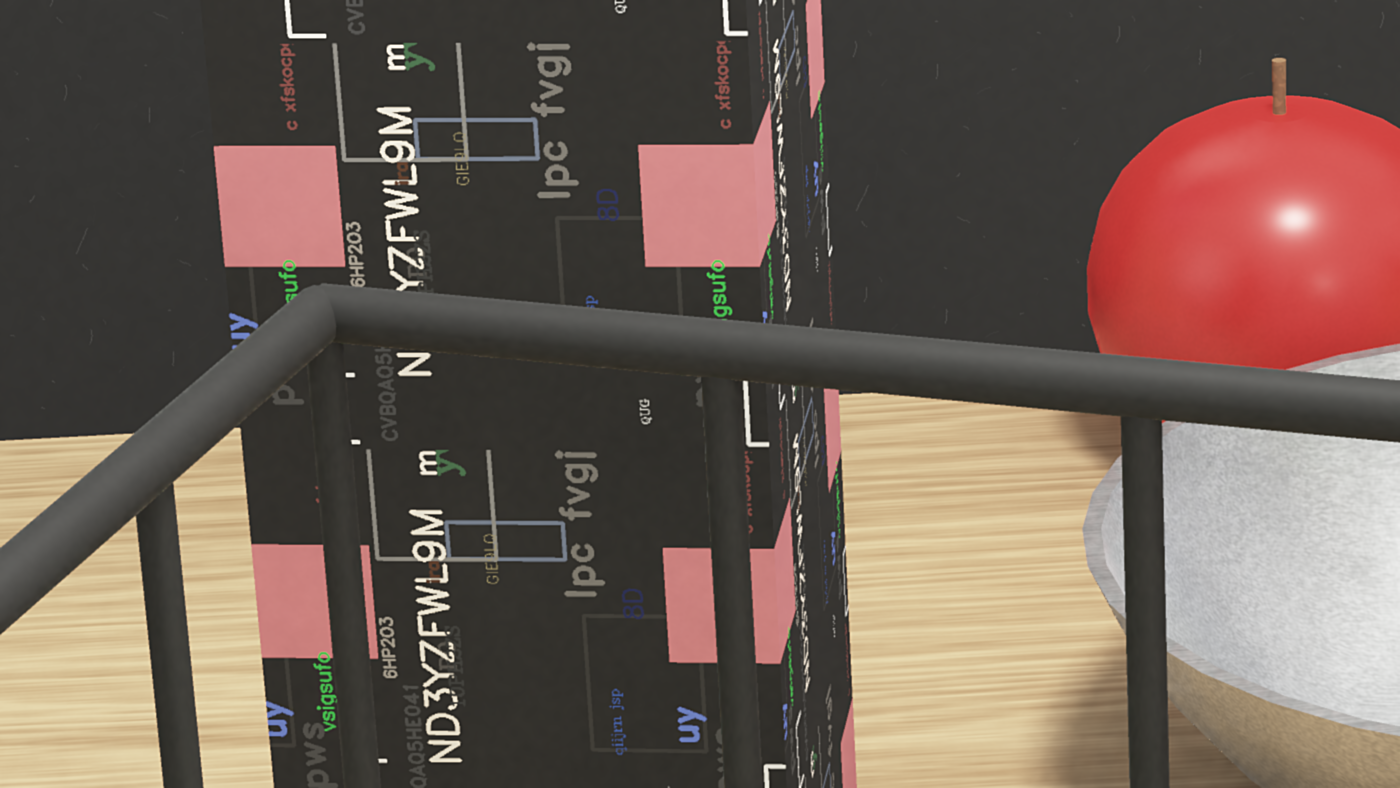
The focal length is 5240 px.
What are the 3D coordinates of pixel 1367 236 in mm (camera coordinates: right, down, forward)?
(120, -28, 939)

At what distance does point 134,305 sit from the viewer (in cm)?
130.8

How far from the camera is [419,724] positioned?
0.700 meters

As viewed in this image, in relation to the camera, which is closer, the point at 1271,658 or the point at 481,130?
the point at 481,130

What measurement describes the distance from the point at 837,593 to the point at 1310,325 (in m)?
0.211

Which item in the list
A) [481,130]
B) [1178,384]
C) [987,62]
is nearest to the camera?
[1178,384]

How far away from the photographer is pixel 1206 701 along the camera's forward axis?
0.792 meters

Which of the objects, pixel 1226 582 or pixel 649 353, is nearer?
pixel 649 353

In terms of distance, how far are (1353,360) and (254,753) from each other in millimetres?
199

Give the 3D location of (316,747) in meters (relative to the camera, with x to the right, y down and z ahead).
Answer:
(-0.051, 0.047, 0.703)

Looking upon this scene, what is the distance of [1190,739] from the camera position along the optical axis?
872 mm

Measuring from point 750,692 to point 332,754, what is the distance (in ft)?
0.334

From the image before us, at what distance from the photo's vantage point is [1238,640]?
862 mm

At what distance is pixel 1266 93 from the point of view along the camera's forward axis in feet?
4.237

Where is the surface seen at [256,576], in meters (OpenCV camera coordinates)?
(-0.059, 0.024, 0.694)

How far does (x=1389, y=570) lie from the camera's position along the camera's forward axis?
0.888m

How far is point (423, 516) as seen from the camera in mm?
688

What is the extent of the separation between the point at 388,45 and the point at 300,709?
0.095 m

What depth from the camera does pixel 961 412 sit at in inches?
39.67

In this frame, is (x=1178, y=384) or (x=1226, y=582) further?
(x=1226, y=582)

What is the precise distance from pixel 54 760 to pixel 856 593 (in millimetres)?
147

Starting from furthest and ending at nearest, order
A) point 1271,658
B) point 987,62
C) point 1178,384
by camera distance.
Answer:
point 987,62 → point 1271,658 → point 1178,384

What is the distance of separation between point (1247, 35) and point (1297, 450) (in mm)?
410
